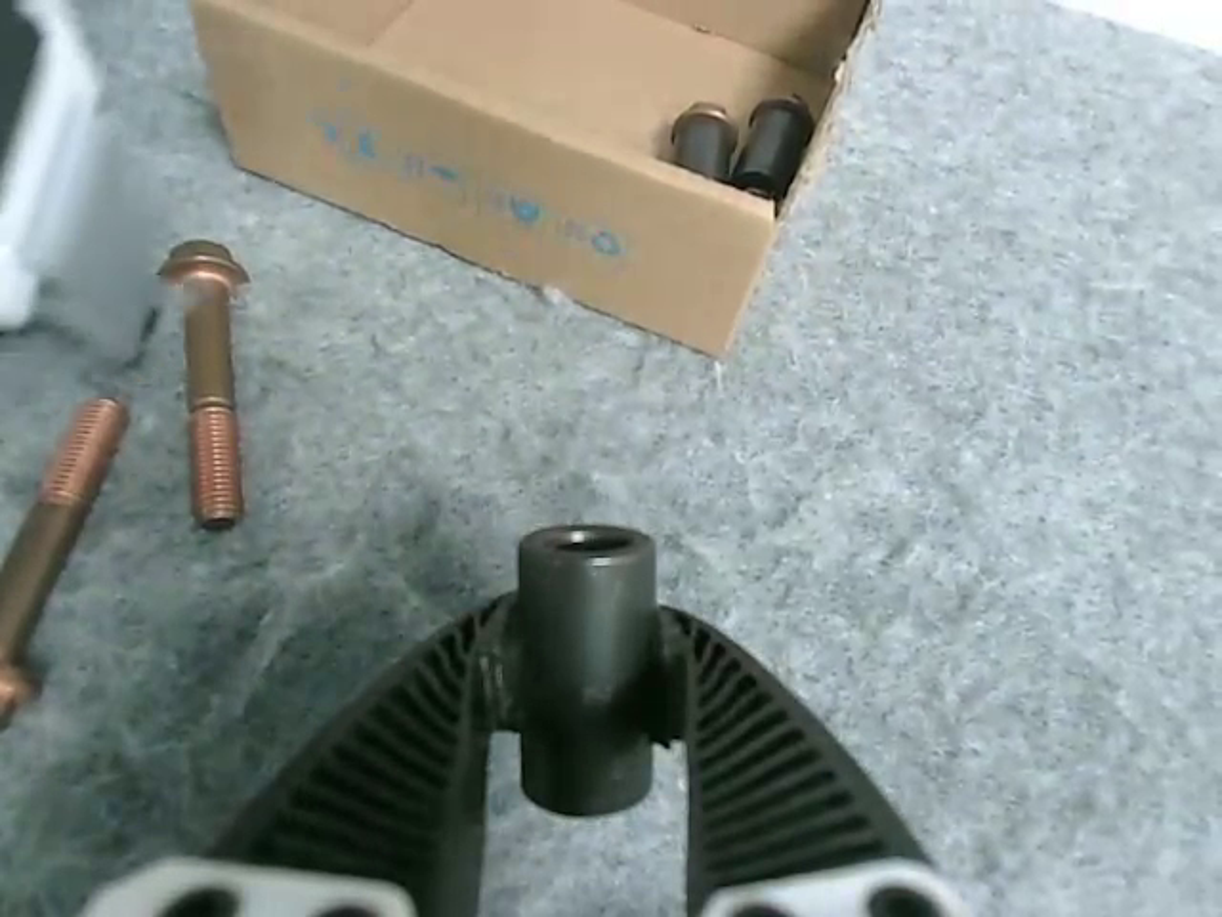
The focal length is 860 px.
closer to viewer the small dark cylinder at [587, 616] vs the box at [493, 128]	The small dark cylinder.
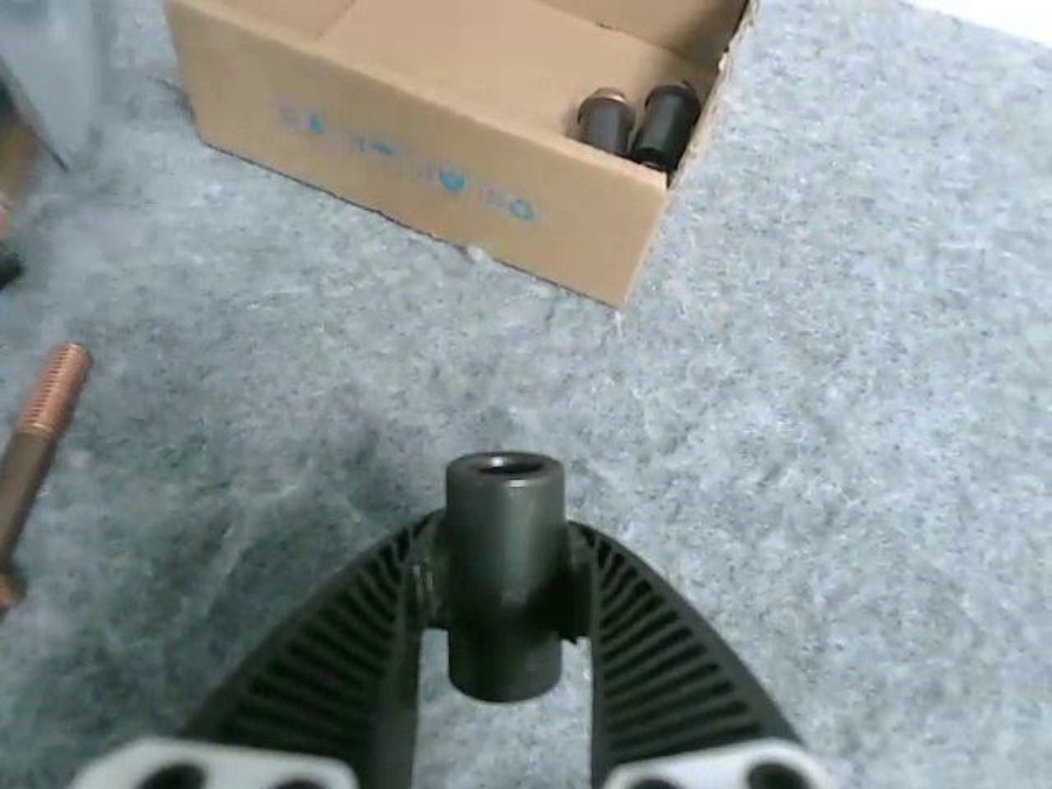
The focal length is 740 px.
closer to viewer the small dark cylinder at [505, 530] vs the box at [429, 110]	The small dark cylinder.
